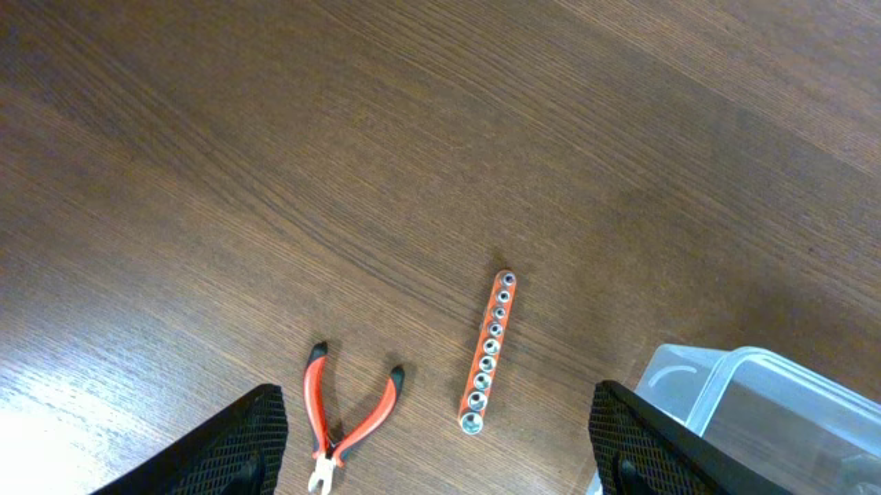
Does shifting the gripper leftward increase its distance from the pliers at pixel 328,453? nope
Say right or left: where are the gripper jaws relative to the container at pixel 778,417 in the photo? left
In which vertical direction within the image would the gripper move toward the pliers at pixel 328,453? down
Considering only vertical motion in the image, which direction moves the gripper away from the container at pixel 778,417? up
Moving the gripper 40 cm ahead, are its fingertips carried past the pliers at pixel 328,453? yep
